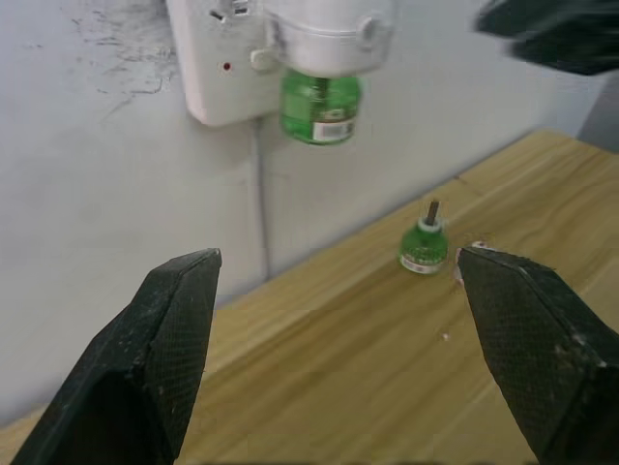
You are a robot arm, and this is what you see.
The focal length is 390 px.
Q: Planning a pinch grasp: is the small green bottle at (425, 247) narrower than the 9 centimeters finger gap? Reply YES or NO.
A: YES
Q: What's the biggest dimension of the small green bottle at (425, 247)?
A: ~6.9 centimeters
